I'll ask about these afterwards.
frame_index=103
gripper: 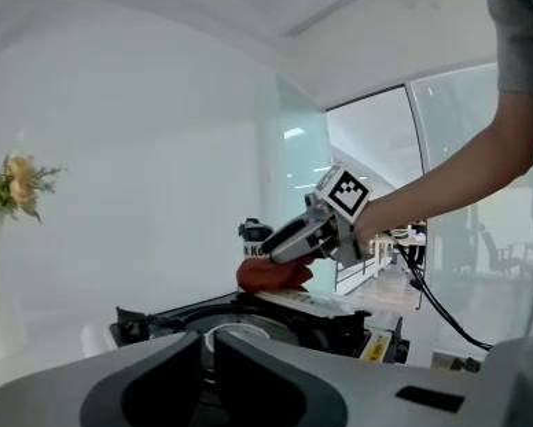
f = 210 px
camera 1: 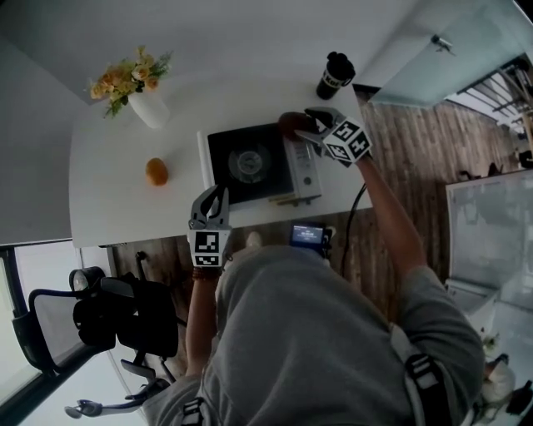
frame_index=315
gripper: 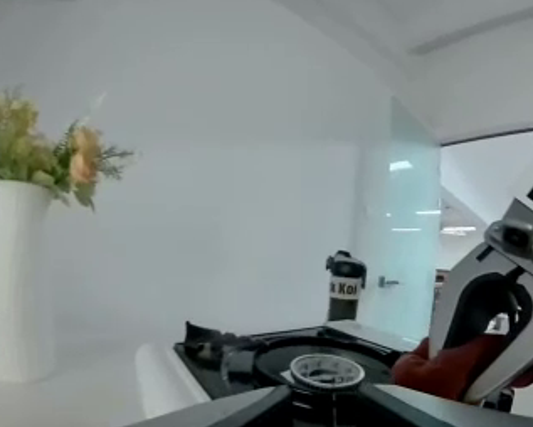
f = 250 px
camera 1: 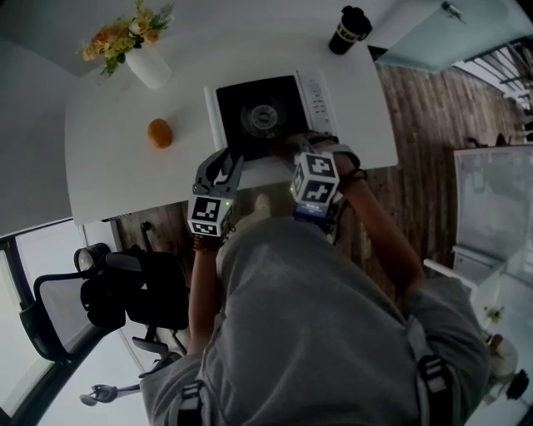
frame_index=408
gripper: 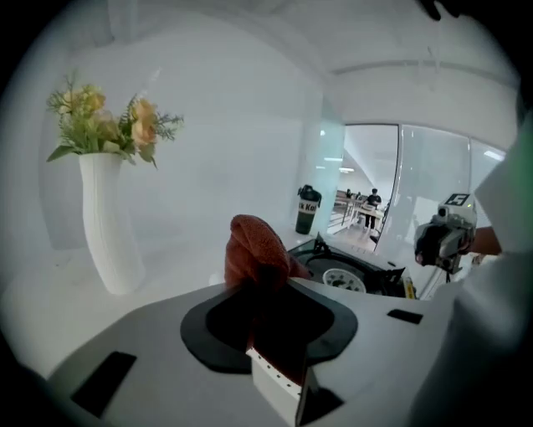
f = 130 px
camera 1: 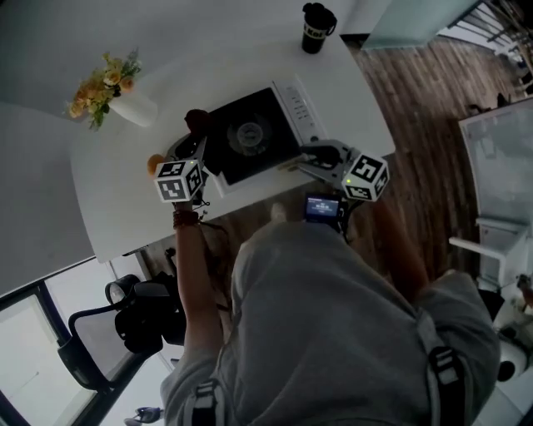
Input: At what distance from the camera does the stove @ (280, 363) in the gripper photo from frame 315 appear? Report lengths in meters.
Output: Somewhere near 0.164 m.
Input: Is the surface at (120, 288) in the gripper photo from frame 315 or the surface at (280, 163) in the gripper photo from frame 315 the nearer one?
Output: That's the surface at (120, 288) in the gripper photo from frame 315.
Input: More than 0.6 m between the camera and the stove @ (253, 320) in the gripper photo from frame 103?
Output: No
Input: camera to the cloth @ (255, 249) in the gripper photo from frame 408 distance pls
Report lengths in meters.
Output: The camera is 0.093 m from the cloth @ (255, 249) in the gripper photo from frame 408.
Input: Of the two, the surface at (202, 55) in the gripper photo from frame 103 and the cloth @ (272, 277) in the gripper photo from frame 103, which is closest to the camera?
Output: The cloth @ (272, 277) in the gripper photo from frame 103 is closer to the camera.
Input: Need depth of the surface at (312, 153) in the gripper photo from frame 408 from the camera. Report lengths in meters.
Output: 1.375 m from the camera.
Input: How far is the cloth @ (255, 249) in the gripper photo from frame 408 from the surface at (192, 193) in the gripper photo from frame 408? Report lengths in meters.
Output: I'd say 0.817 m.
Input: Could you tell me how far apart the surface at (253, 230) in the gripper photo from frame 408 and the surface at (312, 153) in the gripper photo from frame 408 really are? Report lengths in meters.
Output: They're about 1.568 m apart.
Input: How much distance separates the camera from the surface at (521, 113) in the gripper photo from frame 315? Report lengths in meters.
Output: The camera is 1.391 m from the surface at (521, 113) in the gripper photo from frame 315.
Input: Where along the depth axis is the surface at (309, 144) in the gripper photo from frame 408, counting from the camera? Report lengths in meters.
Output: Somewhere near 1.310 m.
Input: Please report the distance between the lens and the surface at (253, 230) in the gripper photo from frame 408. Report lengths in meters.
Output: 0.100 m, roughly.
